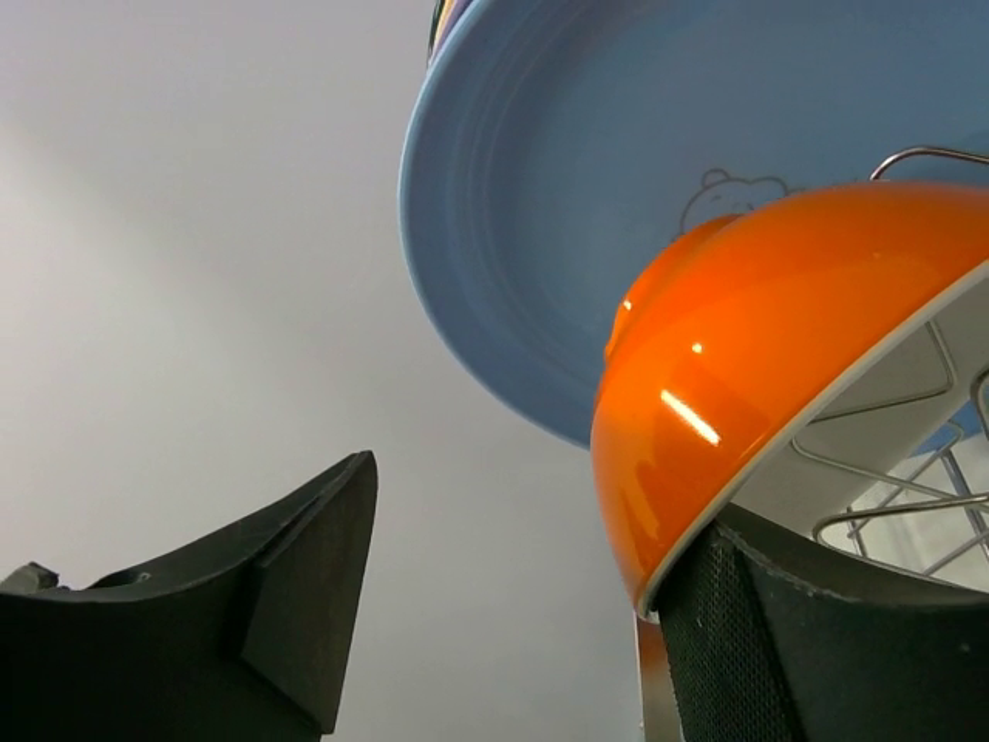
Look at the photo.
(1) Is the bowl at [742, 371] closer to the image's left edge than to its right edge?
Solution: no
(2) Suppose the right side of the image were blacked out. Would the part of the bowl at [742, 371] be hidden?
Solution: yes
